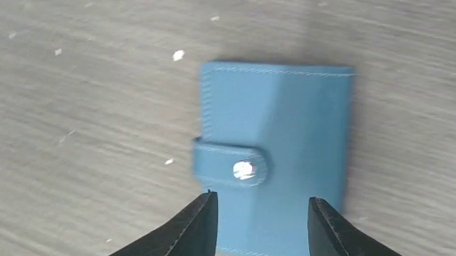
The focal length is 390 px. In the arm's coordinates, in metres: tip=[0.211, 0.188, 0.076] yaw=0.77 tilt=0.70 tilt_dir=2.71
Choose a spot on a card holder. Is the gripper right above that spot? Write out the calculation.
Card holder: at (271, 146)
Where the gripper would land: (288, 172)
Error right in the image ≈ -0.009 m
Error up in the image ≈ 0.013 m
Image right, in the arm's axes = (cos(yaw), sin(yaw)) = (cos(0.77), sin(0.77)) = (0.718, 0.696)
Image up, in the arm's axes = (-sin(yaw), cos(yaw)) = (-0.696, 0.718)
Move = error right · image right + error up · image up = -0.009 · (0.718, 0.696) + 0.013 · (-0.696, 0.718) = (-0.016, 0.003) m
Goal = tip + move = (0.211, 0.188) + (-0.016, 0.003) = (0.195, 0.191) m
Length of the move = √((-0.016)² + 0.003²) = 0.016 m
Lined up (within 0.02 m)? 0.016 < 0.02, so yes
